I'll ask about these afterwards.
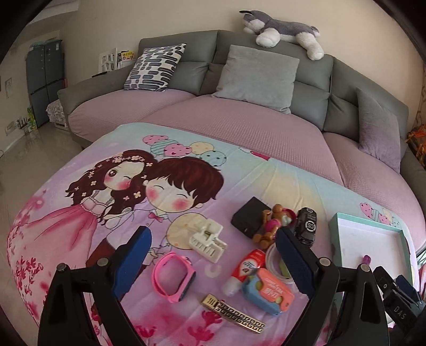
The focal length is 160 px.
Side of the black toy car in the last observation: right.
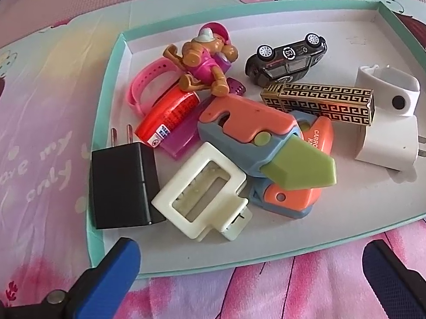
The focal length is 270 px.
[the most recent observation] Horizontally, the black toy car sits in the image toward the right.
